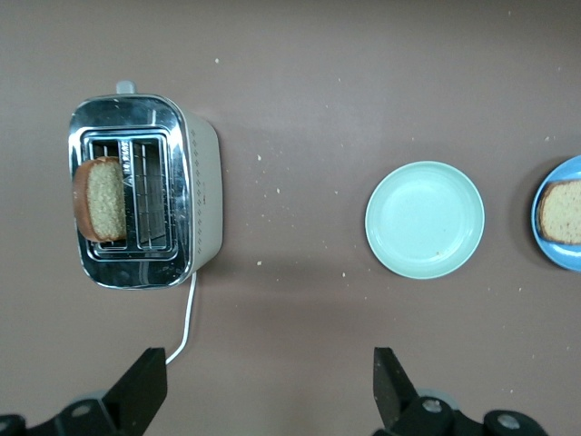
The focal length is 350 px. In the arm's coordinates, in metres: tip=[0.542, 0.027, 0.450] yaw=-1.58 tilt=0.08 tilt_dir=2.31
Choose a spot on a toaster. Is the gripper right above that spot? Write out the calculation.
Toaster: at (146, 190)
Where the gripper would land: (302, 220)
Gap right in the picture ≈ -0.203 m
Gap up in the picture ≈ 0.065 m
Picture right, in the arm's axes = (cos(yaw), sin(yaw)) = (cos(-1.58), sin(-1.58)) = (-0.009, -1.000)
Picture up, in the arm's axes = (-sin(yaw), cos(yaw)) = (1.000, -0.009)
Move = gap right × picture right + gap up × picture up = -0.203 × (-0.009, -1.000) + 0.065 × (1.000, -0.009) = (0.067, 0.202) m
New position = tip + move = (0.542, 0.027) + (0.067, 0.202) = (0.609, 0.229) m
Length of the move = √(0.067² + 0.202²) = 0.213 m
Lined up (within 0.02 m)? 0.213 ≥ 0.02, so no
